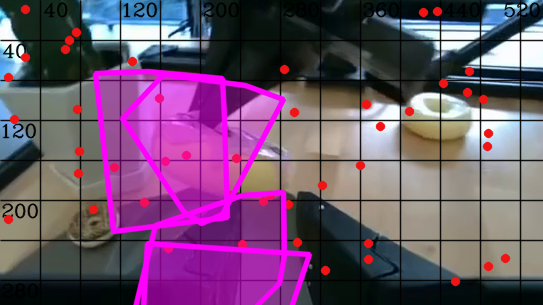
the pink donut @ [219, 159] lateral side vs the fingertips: Left.
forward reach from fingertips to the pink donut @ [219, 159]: 61 mm.
